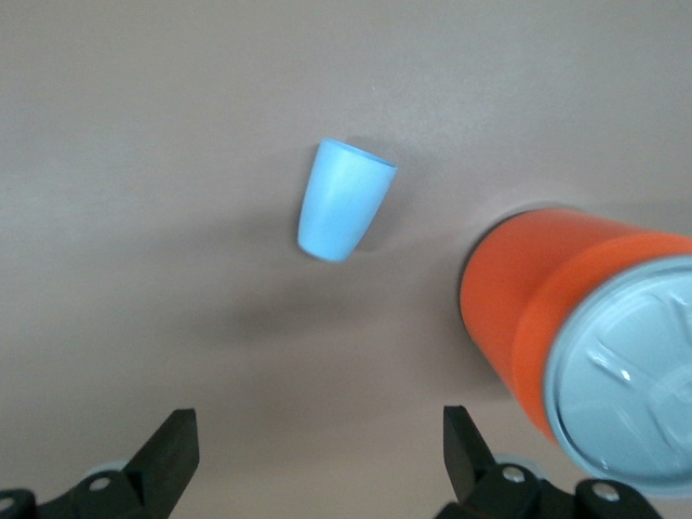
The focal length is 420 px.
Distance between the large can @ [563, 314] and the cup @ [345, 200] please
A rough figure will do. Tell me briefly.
The 3D distance between the large can @ [563, 314] and the cup @ [345, 200] comes to 20 cm.
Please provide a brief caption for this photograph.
Gripper above objects on a plain surface
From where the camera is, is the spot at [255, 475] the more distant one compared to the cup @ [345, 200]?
yes
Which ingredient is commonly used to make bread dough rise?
Yeast
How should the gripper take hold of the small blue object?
It should close gently on opposite sides of the object to avoid squashing it or making it roll away.
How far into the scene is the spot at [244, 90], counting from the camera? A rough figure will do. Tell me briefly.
In camera coordinates, the spot at [244, 90] has a depth of 42 cm.
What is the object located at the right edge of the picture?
It is an orange cylindrical container with a pale blue end.
